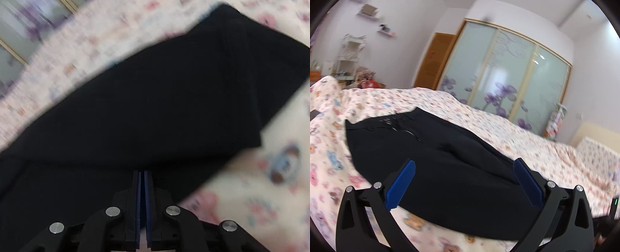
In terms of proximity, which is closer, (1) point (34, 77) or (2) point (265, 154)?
(2) point (265, 154)

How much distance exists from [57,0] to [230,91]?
216.1cm

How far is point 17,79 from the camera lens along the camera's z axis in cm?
174.8

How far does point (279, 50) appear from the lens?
0.127m

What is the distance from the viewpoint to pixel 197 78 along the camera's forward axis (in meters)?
0.143

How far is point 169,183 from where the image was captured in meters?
0.127

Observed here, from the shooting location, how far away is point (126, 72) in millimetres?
186

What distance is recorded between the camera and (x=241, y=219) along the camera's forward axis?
9.1cm

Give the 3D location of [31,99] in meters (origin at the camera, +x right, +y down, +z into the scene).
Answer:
(-0.377, -0.083, 0.454)

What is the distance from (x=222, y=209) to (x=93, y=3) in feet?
3.544

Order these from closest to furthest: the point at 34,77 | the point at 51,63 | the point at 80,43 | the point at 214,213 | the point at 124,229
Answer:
the point at 124,229, the point at 214,213, the point at 80,43, the point at 51,63, the point at 34,77

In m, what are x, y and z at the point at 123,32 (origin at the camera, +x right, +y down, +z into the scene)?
(-0.063, -0.194, 0.335)

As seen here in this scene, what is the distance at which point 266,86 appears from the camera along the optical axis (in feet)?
0.403

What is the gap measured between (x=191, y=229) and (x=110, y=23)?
1.625 feet

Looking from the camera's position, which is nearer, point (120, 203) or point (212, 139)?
point (120, 203)

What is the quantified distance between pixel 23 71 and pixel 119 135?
233.9 centimetres

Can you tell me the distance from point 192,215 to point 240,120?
7.7cm

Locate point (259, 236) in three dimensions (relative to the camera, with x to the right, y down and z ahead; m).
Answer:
(0.064, 0.065, 0.079)

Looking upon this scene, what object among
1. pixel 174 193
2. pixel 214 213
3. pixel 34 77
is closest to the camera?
pixel 214 213

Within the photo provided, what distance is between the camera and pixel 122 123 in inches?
6.12

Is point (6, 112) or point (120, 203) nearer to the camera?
point (120, 203)

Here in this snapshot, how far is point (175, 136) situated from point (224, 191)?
53mm

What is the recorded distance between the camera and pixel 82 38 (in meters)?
0.525
